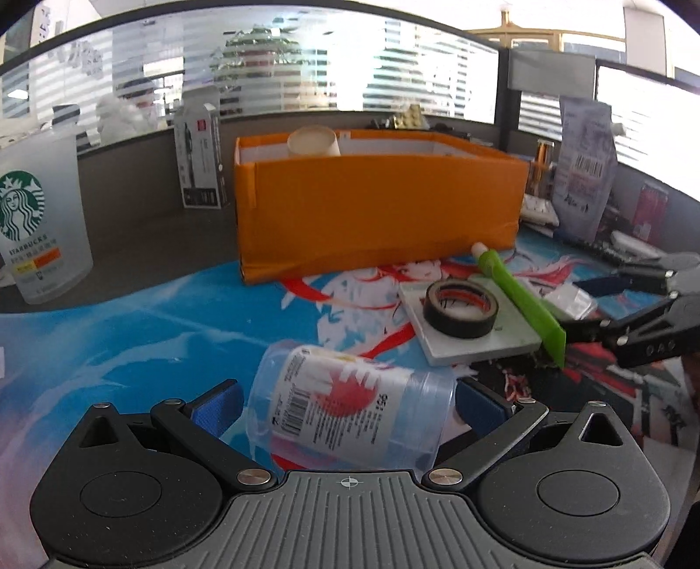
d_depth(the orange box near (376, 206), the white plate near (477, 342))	0.047 m.
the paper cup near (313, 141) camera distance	0.313 m.
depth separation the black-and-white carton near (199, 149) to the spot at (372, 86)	0.116 m.
